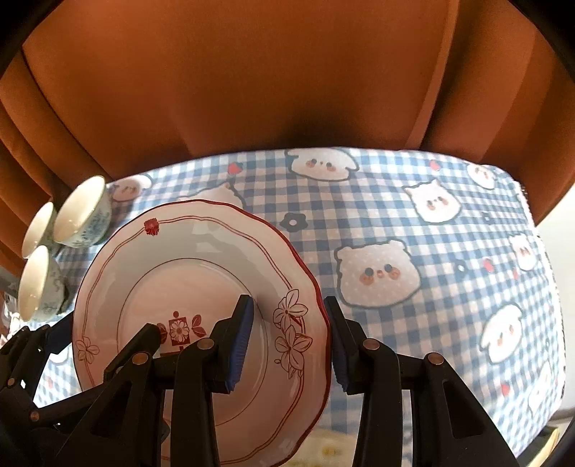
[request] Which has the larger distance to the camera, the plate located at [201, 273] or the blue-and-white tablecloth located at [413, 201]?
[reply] The blue-and-white tablecloth
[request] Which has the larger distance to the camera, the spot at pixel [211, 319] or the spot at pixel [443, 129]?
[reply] The spot at pixel [443, 129]
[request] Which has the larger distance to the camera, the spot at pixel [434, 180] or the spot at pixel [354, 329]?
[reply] The spot at pixel [434, 180]
